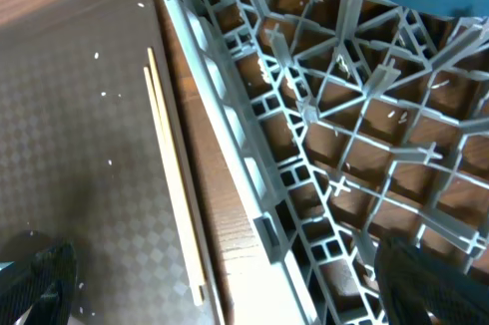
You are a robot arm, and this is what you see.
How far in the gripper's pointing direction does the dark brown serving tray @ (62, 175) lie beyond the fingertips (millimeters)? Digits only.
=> 239
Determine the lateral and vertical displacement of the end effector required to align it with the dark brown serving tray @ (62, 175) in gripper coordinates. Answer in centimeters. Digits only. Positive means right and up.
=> [-18.7, -11.1]
